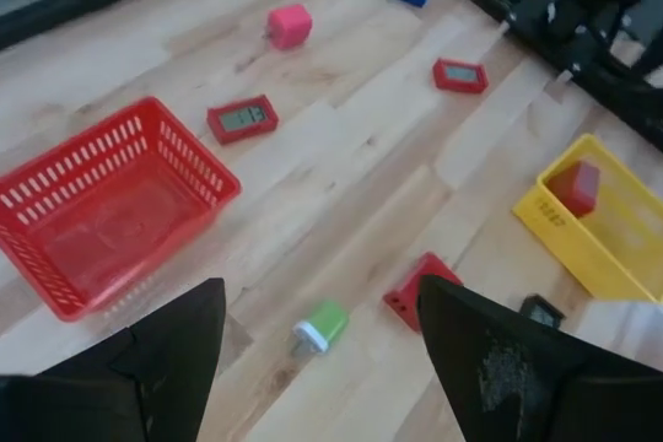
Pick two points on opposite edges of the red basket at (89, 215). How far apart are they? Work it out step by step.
Real size ~ 15.3 cm
Opposite edges: (18, 268), (188, 131)
Size in the image = sqrt((188 - 18)**2 + (268 - 131)**2) = 218 px
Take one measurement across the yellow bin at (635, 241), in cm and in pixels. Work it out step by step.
Real size ~ 11.9 cm
Opposite edges: (570, 269), (648, 191)
Size in the image = sqrt((648 - 570)**2 + (269 - 191)**2) = 110 px
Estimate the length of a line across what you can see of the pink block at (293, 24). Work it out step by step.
Real size ~ 4.8 cm
Opposite edges: (269, 32), (310, 20)
Size in the image = sqrt((310 - 269)**2 + (32 - 20)**2) = 43 px
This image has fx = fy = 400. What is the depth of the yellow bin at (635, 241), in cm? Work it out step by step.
Distance from the camera = focal length * real size / size in the image = 400 * 11.9 / 110 = 43.3 cm
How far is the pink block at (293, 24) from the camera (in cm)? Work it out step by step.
Distance from the camera = focal length * real size / size in the image = 400 * 4.8 / 43 = 44.7 cm
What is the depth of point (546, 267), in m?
0.413
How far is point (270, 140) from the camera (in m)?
0.403
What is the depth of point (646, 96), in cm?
51.2
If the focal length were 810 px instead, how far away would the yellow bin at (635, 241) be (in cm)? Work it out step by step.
Distance from the camera = focal length * real size / size in the image = 810 * 11.9 / 110 = 87.6 cm
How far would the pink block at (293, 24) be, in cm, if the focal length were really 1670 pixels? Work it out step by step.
Distance from the camera = focal length * real size / size in the image = 1670 * 4.8 / 43 = 186.4 cm
